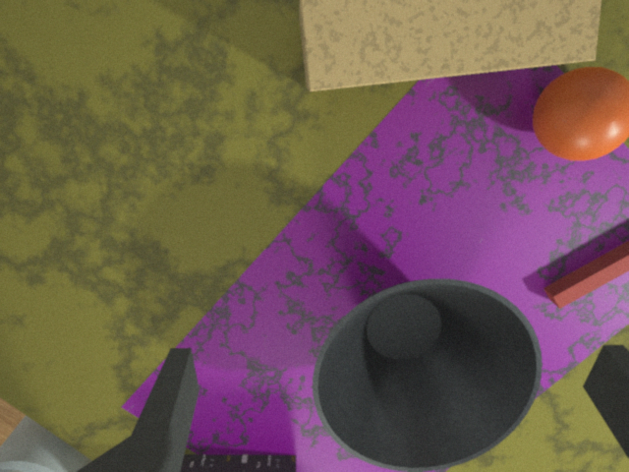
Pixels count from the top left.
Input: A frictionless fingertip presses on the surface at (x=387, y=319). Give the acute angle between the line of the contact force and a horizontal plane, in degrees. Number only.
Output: 90
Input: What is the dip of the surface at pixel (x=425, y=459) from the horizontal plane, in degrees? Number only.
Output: 65
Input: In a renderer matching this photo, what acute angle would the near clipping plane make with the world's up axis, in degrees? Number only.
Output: 70
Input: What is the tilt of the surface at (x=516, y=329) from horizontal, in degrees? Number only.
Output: 63
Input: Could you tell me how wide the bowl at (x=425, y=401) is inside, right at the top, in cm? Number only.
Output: 14.1
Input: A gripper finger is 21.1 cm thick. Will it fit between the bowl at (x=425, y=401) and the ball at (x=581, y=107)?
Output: No
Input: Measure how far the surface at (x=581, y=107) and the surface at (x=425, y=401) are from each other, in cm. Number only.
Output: 22.7
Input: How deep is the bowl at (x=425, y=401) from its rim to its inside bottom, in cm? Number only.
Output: 6.8
